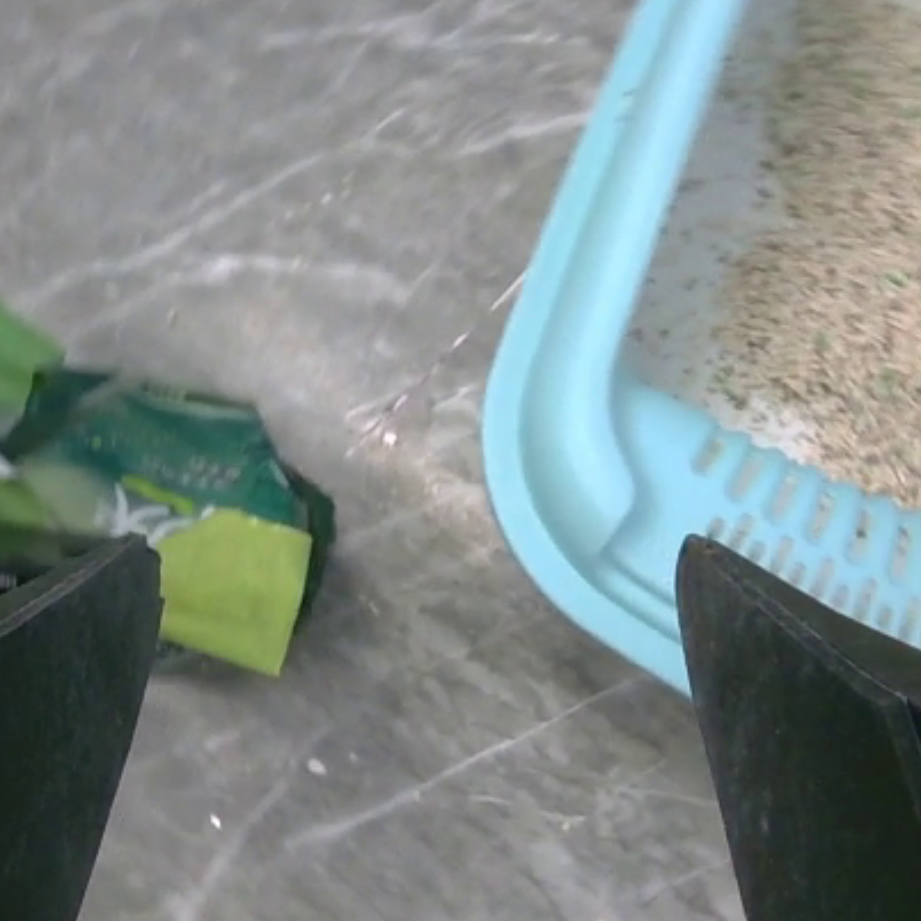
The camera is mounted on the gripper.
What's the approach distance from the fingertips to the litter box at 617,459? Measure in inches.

Around 3.7 in

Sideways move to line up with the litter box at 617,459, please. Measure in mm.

57 mm to the right

